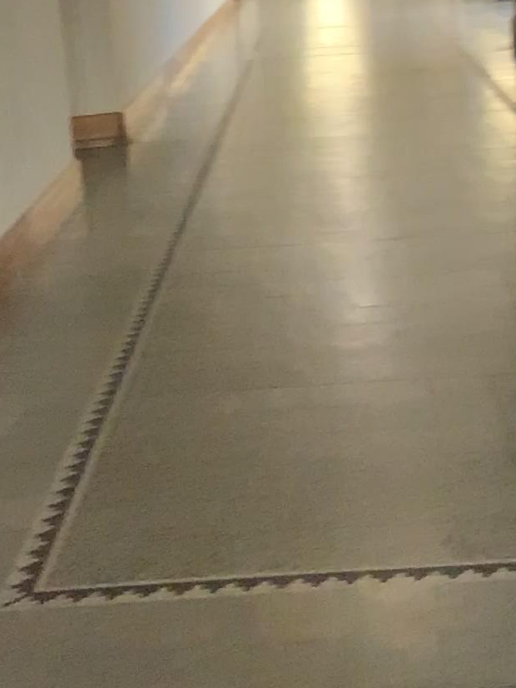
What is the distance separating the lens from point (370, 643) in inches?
114

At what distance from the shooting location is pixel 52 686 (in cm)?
284

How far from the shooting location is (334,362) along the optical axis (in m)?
4.49

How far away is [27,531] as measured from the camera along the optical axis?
3.49m

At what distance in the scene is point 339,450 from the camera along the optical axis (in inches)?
151

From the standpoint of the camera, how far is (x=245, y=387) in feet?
14.2

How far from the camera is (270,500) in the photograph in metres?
3.58
